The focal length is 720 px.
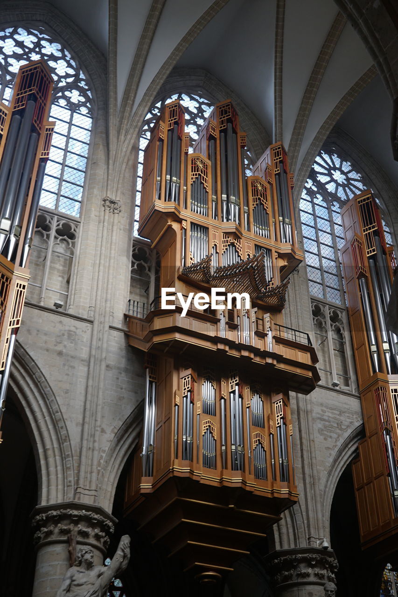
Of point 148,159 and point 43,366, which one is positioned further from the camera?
point 148,159

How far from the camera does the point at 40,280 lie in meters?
15.0

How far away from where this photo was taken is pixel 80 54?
19.5m

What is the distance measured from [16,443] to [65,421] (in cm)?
360

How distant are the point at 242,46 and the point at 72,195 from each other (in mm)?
7954

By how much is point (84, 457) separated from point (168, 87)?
12136 mm

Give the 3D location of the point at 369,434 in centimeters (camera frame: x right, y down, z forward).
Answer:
(381, 305, 1598)

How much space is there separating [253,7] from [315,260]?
7.41 meters

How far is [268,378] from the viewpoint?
46.8ft

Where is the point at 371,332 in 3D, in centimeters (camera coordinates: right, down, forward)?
(419, 83, 1738)

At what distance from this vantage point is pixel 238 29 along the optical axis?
20.9 m

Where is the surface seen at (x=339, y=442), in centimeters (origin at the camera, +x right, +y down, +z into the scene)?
(312, 321, 1589)

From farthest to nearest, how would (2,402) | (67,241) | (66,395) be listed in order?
1. (67,241)
2. (66,395)
3. (2,402)

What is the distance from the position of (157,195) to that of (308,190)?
7.48 m

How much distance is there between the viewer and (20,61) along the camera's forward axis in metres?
18.5

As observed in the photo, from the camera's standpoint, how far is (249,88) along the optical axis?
2150 cm

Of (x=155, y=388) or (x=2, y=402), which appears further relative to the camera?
(x=155, y=388)

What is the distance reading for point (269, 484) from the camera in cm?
1291

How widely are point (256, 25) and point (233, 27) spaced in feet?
2.42

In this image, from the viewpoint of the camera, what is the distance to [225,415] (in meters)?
13.2

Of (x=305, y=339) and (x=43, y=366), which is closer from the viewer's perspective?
(x=43, y=366)

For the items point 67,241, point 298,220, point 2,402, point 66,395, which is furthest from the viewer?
point 298,220

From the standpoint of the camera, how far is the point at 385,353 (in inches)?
671
